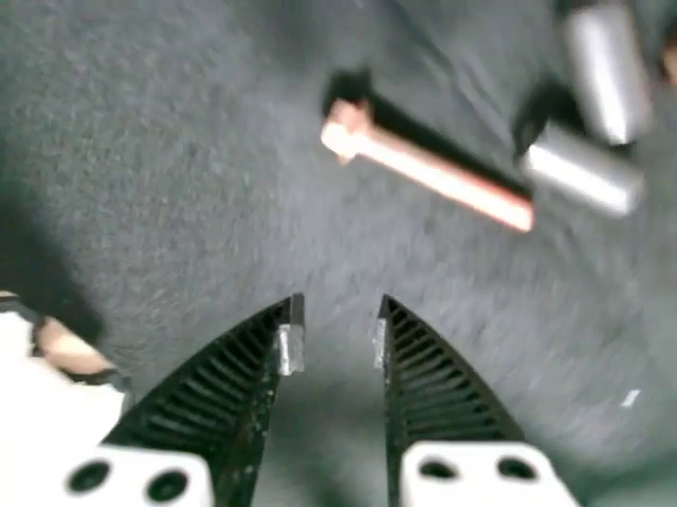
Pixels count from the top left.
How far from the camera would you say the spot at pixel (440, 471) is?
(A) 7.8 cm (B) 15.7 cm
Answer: (A) 7.8 cm
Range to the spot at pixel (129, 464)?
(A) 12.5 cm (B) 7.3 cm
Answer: (B) 7.3 cm
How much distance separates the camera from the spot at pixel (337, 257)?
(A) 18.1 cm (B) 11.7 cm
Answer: (A) 18.1 cm
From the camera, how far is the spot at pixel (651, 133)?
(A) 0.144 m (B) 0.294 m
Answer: (A) 0.144 m
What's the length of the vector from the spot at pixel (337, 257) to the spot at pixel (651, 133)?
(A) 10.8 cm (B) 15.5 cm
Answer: (A) 10.8 cm
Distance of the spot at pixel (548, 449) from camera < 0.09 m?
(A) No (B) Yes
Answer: (A) No
